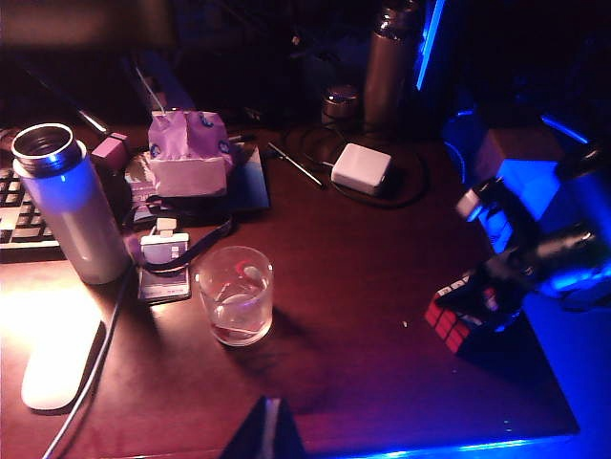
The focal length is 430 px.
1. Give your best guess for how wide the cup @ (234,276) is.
7.5 cm.
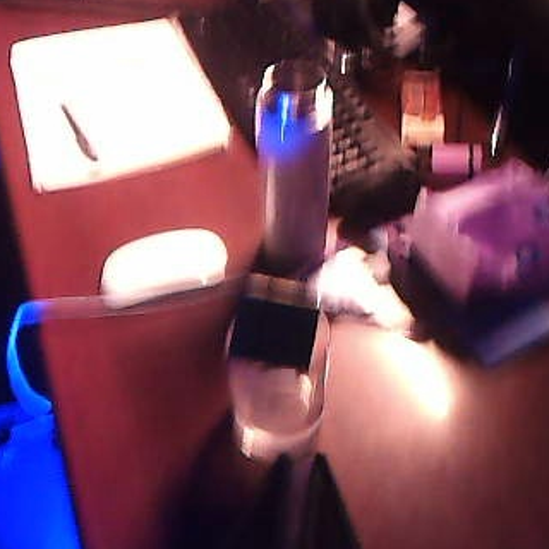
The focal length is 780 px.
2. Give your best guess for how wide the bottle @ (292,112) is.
6.1 cm.
